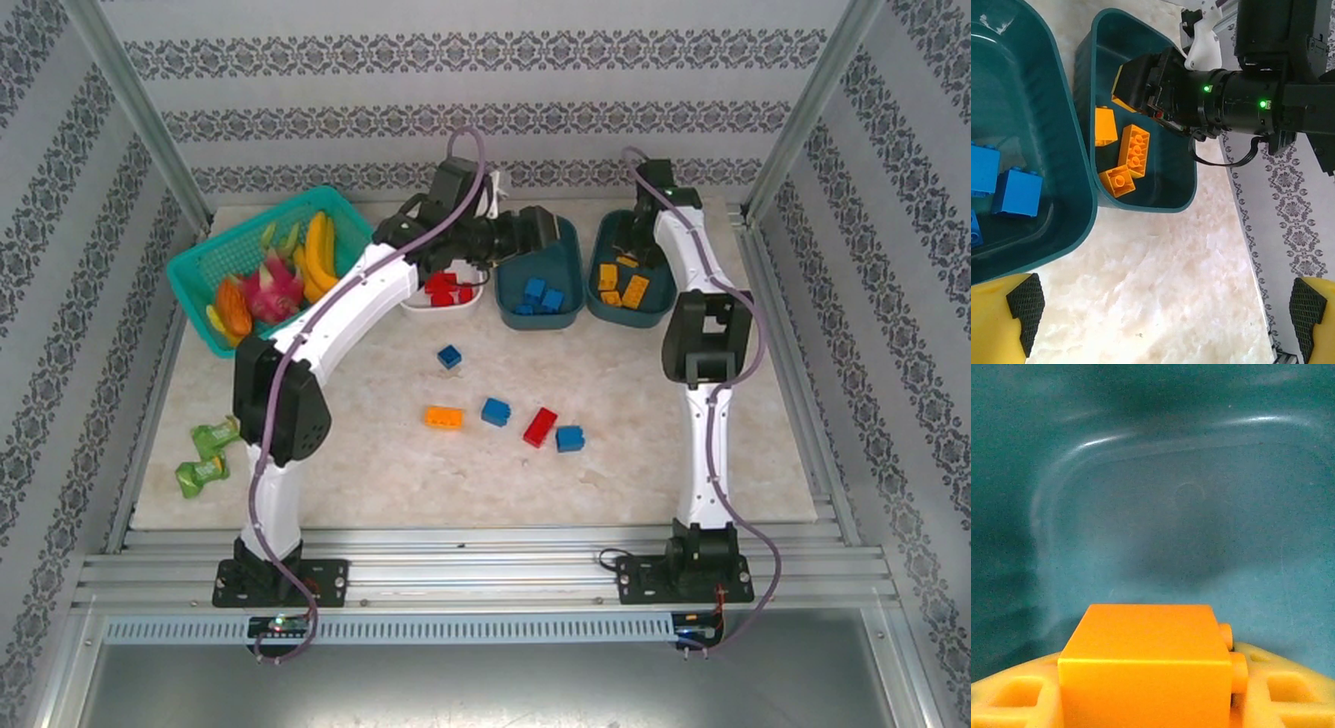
<question>side-to-side offset of the orange-brick teal tub at (1153, 199) from fingertips</question>
<answer>left: 18 millimetres</answer>
<question>Compared with the jaws, is the blue-brick teal tub at (1067, 183) on the left or the right?
(A) left
(B) right</question>
<answer>A</answer>
